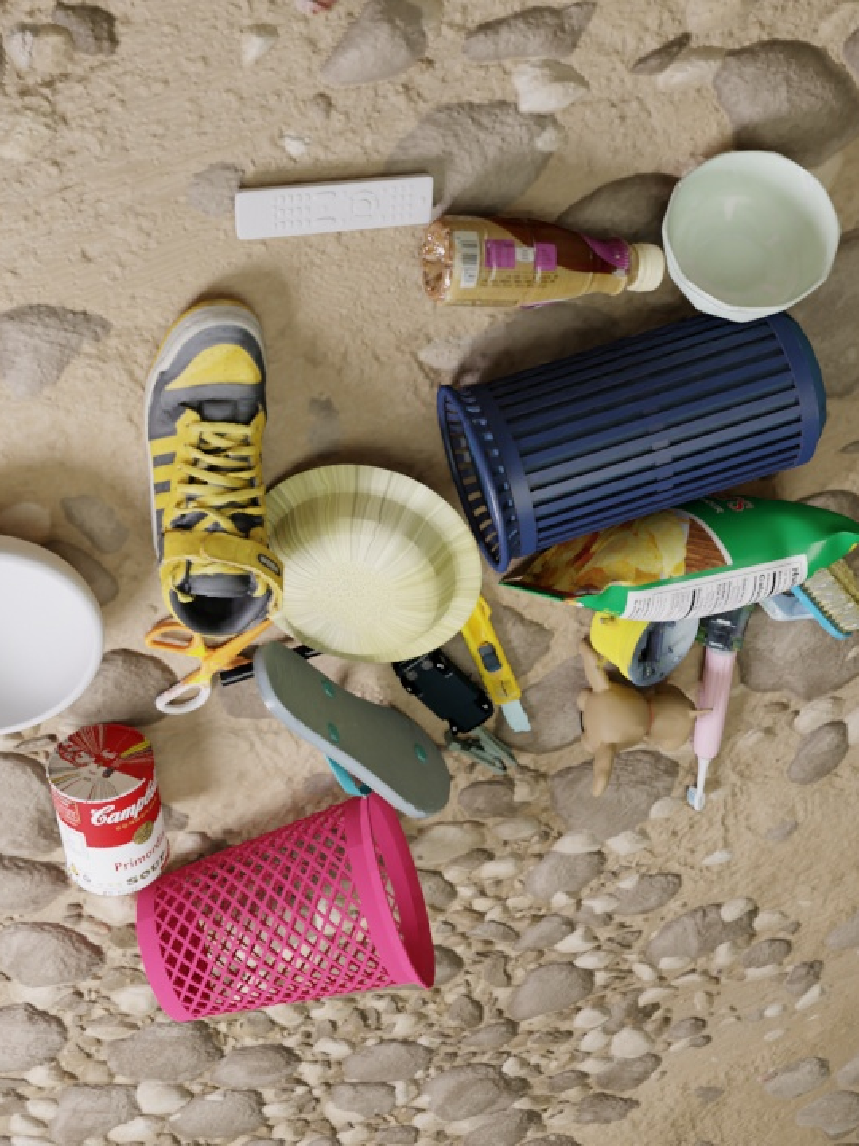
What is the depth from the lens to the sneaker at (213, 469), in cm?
100.5
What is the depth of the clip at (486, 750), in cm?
130.6
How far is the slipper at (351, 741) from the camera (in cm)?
119.8
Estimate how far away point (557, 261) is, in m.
0.960
